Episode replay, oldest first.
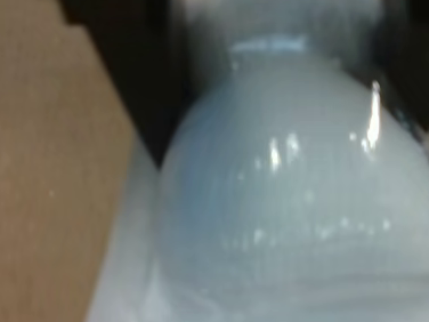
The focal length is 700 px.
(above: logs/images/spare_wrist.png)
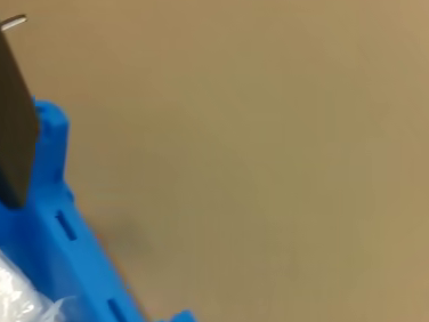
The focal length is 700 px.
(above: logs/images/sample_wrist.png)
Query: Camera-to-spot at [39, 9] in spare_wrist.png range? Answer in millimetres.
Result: 138 millimeters.
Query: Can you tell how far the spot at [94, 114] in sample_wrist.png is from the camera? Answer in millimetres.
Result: 479 millimeters.
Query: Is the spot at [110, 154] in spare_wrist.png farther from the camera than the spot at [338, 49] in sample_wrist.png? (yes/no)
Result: No.
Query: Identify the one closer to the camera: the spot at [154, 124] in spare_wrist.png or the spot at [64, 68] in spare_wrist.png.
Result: The spot at [154, 124] in spare_wrist.png.
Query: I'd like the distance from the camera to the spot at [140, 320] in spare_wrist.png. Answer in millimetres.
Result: 101 millimeters.
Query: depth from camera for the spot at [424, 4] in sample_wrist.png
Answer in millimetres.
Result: 531 millimeters.
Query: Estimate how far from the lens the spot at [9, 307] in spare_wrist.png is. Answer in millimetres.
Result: 110 millimeters.
